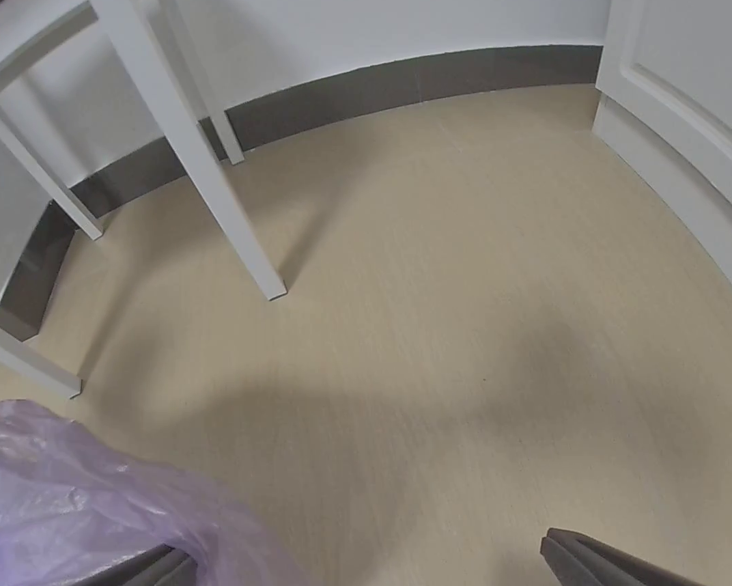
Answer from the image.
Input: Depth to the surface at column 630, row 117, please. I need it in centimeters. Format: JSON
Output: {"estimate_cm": 46}
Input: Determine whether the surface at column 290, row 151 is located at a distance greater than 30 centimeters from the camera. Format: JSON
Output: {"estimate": true}
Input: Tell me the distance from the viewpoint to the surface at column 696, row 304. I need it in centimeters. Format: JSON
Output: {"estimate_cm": 34}
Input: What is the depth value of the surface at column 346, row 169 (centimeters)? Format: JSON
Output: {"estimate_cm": 58}
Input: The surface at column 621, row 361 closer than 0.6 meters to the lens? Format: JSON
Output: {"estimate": true}
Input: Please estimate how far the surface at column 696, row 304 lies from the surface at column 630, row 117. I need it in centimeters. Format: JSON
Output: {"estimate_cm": 32}
